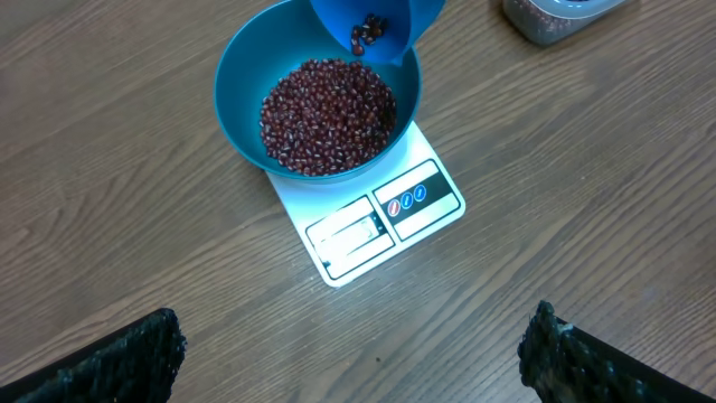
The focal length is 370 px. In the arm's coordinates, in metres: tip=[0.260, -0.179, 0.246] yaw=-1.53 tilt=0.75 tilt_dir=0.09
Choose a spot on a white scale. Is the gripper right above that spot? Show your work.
White scale: pixel (361, 217)
Spot straight below the gripper: (369, 317)
Gap right in the picture ≈ -0.007 m
Gap up in the picture ≈ 0.090 m
Picture right, in the arm's axes = (cos(yaw), sin(yaw)) = (cos(-1.53), sin(-1.53)) = (0.041, -0.999)
Picture up, in the arm's axes = (-sin(yaw), cos(yaw)) = (0.999, 0.041)
Move = gap right × picture right + gap up × picture up = -0.007 × (0.041, -0.999) + 0.090 × (0.999, 0.041) = (0.090, 0.011) m
Goal = tip + move = (0.260, -0.179) + (0.090, 0.011) = (0.350, -0.168) m
Distance to move = √(0.090² + 0.011²) = 0.091 m
Lined up (within 0.02 m)? 0.091 ≥ 0.02, so no
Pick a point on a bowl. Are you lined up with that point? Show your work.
Bowl: pixel (284, 38)
Spot straight below the gripper: (369, 317)
Gap right in the picture ≈ -0.078 m
Gap up in the picture ≈ 0.245 m
Picture right, in the arm's axes = (cos(yaw), sin(yaw)) = (cos(-1.53), sin(-1.53)) = (0.041, -0.999)
Picture up, in the arm's axes = (-sin(yaw), cos(yaw)) = (0.999, 0.041)
Move = gap right × picture right + gap up × picture up = -0.078 × (0.041, -0.999) + 0.245 × (0.999, 0.041) = (0.242, 0.088) m
Goal = tip + move = (0.260, -0.179) + (0.242, 0.088) = (0.502, -0.091) m
Distance to move = √(0.242² + 0.088²) = 0.258 m
Lined up (within 0.02 m)? 0.258 ≥ 0.02, so no
